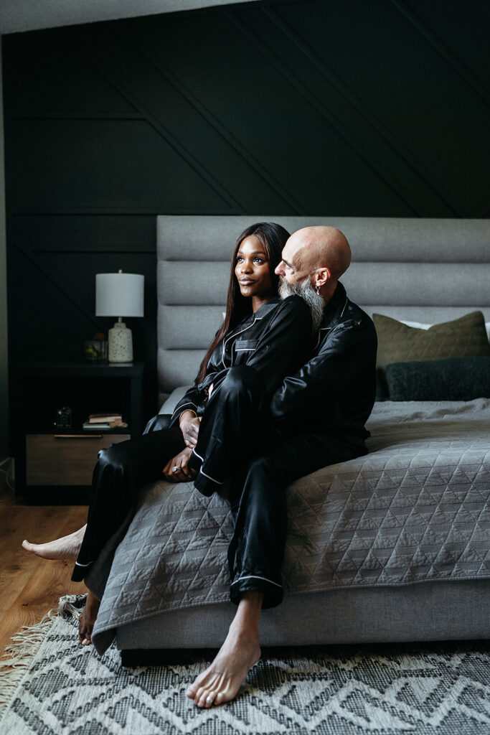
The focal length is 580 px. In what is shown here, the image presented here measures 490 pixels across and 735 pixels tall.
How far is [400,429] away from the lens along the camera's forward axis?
2168 millimetres

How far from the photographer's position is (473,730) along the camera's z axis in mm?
1324

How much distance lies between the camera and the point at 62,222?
3.54m

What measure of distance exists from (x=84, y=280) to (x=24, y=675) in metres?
2.47

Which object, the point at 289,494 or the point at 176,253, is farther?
the point at 176,253

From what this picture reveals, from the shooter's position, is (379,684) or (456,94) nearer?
(379,684)

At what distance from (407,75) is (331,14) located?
58 cm

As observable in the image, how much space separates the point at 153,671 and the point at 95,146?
9.81 feet

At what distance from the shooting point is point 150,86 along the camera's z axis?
3521 millimetres

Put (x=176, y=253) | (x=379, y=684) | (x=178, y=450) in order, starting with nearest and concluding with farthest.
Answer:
(x=379, y=684)
(x=178, y=450)
(x=176, y=253)

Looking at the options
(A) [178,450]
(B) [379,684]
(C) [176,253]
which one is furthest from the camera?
(C) [176,253]

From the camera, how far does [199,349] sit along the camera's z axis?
3.46 m

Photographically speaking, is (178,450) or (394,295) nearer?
(178,450)

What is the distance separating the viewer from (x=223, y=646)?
4.76ft

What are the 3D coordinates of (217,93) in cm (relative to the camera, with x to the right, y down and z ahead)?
(-17, -166, 354)

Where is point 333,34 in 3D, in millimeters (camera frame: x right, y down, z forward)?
(540, -2021, 3547)

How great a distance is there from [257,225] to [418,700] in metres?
1.58

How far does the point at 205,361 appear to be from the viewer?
2268 mm

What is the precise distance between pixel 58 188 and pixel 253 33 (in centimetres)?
150

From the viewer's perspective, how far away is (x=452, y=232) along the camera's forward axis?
349cm

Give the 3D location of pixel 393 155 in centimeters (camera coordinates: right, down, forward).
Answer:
(92, -131, 362)

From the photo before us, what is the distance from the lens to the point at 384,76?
11.8 ft

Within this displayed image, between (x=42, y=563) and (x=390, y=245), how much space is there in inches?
99.0
